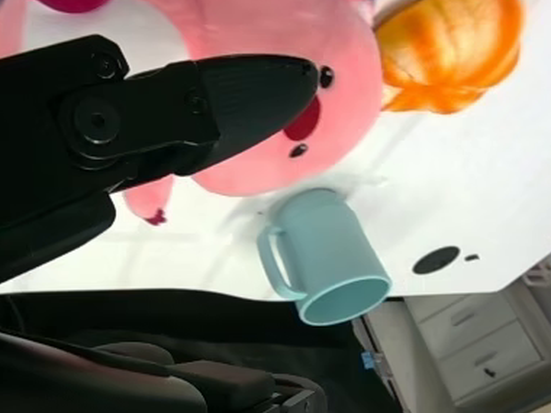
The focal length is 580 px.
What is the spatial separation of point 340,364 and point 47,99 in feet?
3.534

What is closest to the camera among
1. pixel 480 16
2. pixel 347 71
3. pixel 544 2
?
pixel 347 71

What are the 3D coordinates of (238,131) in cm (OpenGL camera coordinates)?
(-0.7, 1.4, -11.0)

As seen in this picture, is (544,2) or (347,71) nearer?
(347,71)

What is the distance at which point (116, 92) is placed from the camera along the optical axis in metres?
0.090

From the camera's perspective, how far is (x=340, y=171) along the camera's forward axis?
1.593 feet

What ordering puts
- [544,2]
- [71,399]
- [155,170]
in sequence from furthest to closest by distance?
[544,2], [155,170], [71,399]

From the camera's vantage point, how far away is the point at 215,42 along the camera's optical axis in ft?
0.800

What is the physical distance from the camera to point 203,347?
3.082 feet

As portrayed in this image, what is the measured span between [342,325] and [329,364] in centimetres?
10.3

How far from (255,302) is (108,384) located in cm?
96.8

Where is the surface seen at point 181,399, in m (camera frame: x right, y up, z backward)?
(-0.013, -0.028, -0.079)

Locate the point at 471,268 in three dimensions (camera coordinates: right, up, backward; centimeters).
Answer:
(24.9, -8.1, -75.0)

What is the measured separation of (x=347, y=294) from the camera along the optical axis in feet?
1.583

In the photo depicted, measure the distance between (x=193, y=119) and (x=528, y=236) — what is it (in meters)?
0.702

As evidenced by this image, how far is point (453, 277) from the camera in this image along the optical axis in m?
0.754

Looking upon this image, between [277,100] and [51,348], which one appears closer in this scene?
[51,348]

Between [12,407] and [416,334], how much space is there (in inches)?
95.95

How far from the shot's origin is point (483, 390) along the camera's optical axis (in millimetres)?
2075

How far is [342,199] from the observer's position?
517 millimetres

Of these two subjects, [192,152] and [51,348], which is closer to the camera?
[51,348]

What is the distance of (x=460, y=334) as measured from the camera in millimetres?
2202

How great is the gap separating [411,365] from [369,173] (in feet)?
6.503
